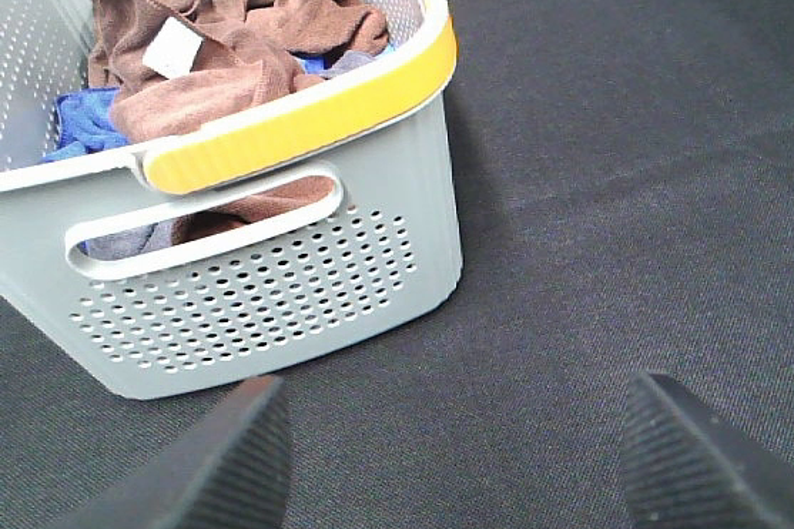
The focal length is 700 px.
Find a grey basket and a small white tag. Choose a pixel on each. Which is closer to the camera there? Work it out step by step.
Grey basket: at (285, 285), depth ≈ 36.2 cm
Small white tag: at (173, 47), depth ≈ 44.1 cm
Comparison: 36.2 < 44.1
Answer: grey basket
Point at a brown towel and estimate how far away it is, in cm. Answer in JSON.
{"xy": [250, 57], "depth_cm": 48.3}
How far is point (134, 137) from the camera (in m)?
0.43
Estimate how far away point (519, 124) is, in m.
0.55
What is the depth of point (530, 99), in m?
0.56
